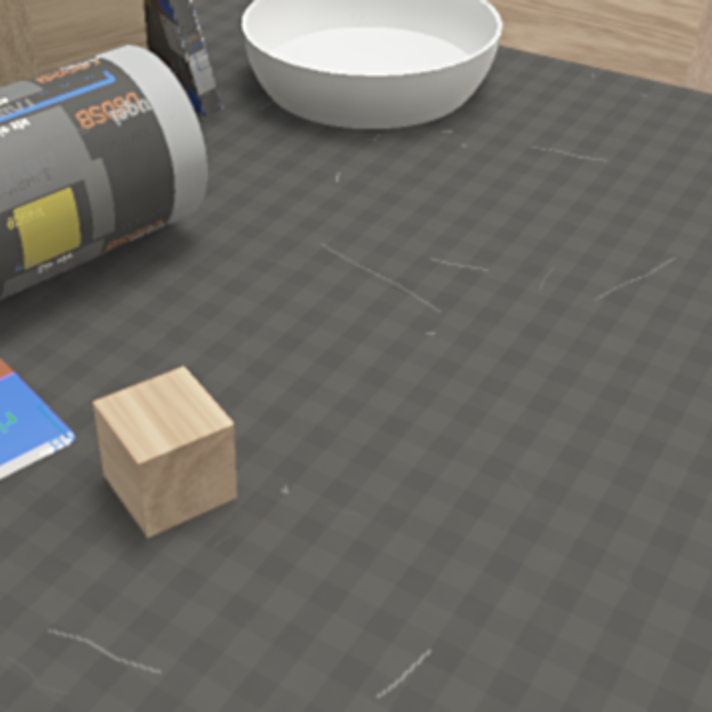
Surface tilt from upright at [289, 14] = 16°
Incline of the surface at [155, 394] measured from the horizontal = 0°
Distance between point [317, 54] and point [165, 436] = 12 inches
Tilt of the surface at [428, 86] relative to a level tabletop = 82°
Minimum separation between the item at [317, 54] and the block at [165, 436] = 8 inches
